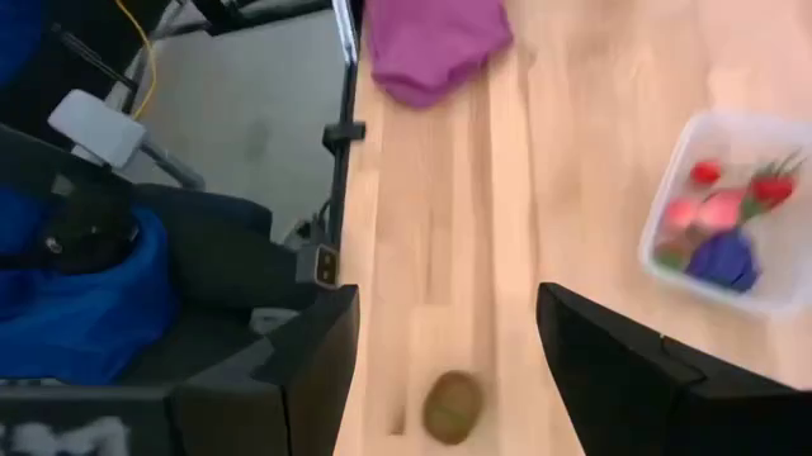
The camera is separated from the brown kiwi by three hundred sixty-nine millimetres.
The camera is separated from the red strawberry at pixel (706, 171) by three hundred ninety-three millimetres.
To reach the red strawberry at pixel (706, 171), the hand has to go right.
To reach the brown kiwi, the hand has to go right.
